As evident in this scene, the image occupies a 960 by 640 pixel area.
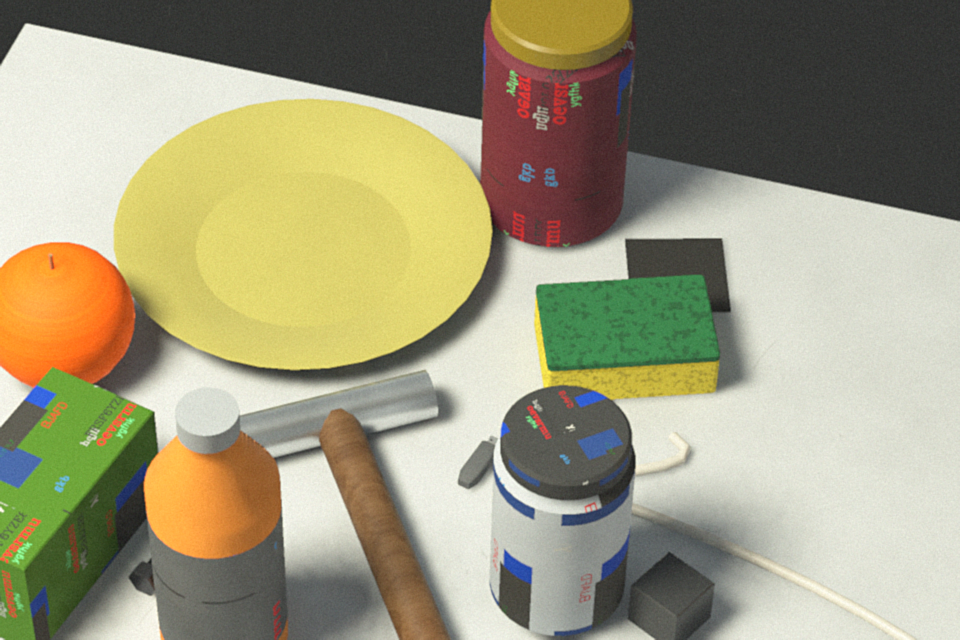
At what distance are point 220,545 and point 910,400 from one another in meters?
0.428

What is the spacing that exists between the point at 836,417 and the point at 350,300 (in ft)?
0.920

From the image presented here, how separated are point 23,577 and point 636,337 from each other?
1.204 feet

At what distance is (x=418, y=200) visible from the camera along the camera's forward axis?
5.457 feet

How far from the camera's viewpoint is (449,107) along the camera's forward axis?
114.72 inches

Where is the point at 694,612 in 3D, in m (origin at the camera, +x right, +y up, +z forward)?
(0.109, -0.149, 1.452)

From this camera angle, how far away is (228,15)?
3.002m

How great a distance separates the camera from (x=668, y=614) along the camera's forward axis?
144.0 cm

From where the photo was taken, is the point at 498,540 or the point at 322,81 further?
the point at 322,81

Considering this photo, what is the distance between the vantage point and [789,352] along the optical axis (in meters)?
1.600

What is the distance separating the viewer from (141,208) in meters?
1.644

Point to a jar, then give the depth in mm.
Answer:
(556, 117), 1568 mm

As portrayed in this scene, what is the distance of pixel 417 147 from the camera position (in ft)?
5.518

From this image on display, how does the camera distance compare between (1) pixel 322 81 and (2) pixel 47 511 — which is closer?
(2) pixel 47 511

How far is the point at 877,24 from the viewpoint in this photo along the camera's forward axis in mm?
3013

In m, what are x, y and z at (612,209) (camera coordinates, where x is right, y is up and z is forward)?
(0.076, 0.064, 1.646)

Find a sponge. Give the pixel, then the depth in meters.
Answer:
(628,336), 1.561 meters

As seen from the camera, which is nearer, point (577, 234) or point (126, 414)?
point (126, 414)

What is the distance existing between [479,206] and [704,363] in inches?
6.90
